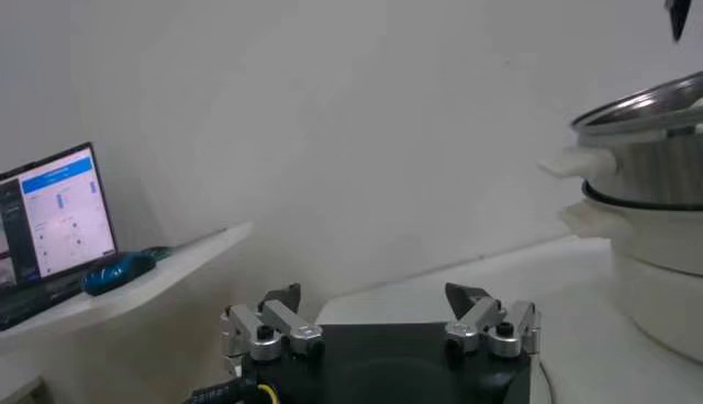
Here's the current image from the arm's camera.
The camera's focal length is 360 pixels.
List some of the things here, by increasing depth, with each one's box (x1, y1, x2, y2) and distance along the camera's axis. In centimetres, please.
- white steamer pot: [561, 199, 703, 276]; 27.7 cm
- white steamer pot: [613, 251, 703, 362]; 30.3 cm
- blue computer mouse: [81, 252, 156, 295]; 44.2 cm
- laptop: [0, 143, 118, 330]; 74.5 cm

